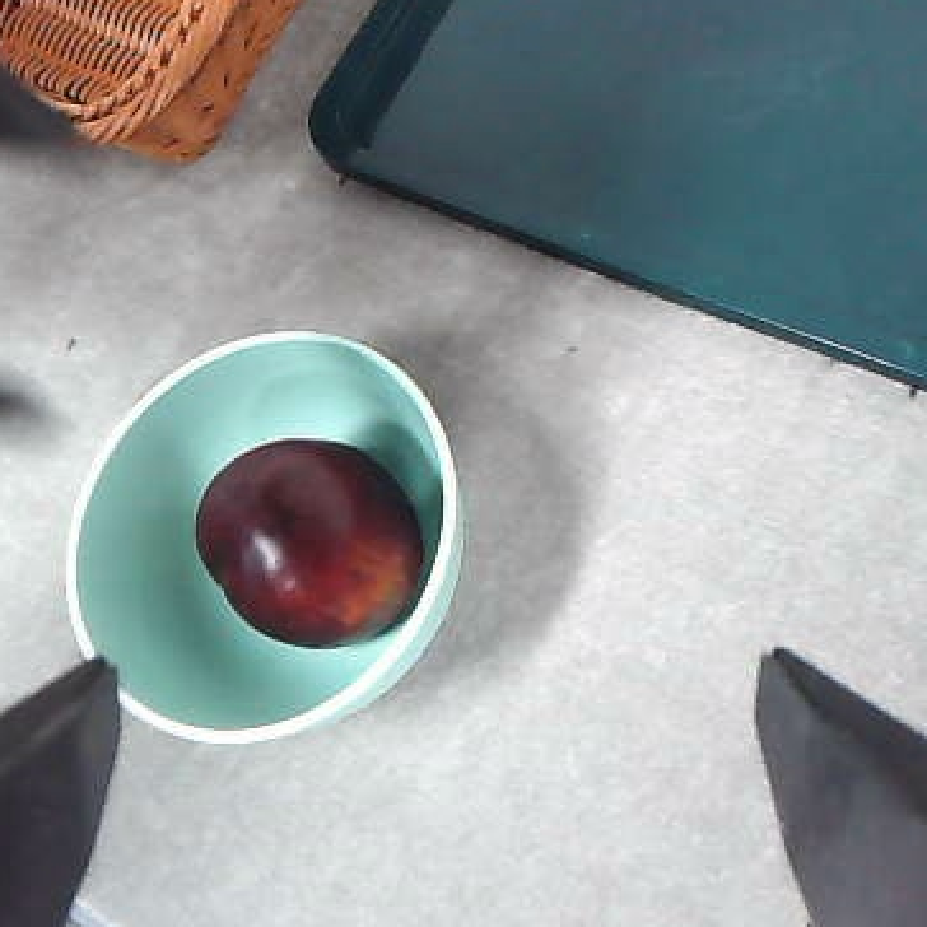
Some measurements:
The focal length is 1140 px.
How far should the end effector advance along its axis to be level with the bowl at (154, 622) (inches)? 7.2 inches
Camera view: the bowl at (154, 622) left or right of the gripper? left
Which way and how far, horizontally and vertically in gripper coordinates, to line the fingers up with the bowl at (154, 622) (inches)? left by 3.2 inches, then down by 4.1 inches
